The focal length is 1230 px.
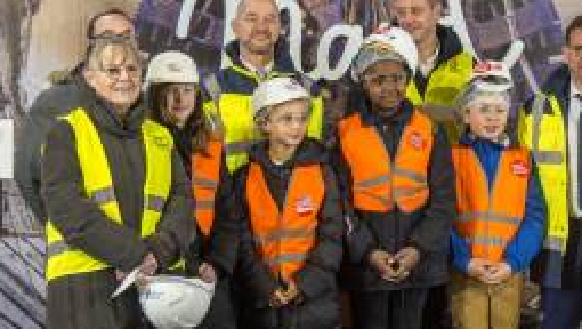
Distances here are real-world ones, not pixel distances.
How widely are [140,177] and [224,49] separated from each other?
221cm

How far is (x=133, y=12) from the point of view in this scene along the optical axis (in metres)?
5.53

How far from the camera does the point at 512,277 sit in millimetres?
4216

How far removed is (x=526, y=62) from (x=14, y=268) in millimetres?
2460

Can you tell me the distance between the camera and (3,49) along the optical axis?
5.48 m

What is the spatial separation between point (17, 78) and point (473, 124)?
7.31 feet

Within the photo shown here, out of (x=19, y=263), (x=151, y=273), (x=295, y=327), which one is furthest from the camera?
(x=19, y=263)

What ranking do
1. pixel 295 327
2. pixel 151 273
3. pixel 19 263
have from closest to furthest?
pixel 151 273 < pixel 295 327 < pixel 19 263

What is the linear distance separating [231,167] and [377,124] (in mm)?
608

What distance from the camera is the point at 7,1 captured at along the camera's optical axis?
5.48 meters

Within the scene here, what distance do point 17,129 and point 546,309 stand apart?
8.09 feet

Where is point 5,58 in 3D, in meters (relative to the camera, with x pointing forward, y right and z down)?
(5.48, -1.25, -0.47)

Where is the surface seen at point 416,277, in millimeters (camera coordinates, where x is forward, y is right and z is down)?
(4058, 414, 372)

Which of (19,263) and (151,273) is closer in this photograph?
(151,273)

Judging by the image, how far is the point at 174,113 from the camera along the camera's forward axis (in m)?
3.89

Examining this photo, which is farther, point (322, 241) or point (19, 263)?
point (19, 263)

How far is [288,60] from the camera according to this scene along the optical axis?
196 inches

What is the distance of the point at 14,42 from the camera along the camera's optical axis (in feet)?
18.0

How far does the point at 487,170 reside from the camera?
4.23m

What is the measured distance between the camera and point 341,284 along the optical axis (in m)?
4.18

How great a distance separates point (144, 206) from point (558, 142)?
1.64 metres

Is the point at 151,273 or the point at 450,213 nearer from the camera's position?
the point at 151,273

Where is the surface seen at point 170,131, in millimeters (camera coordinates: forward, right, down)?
(3758, -365, -101)
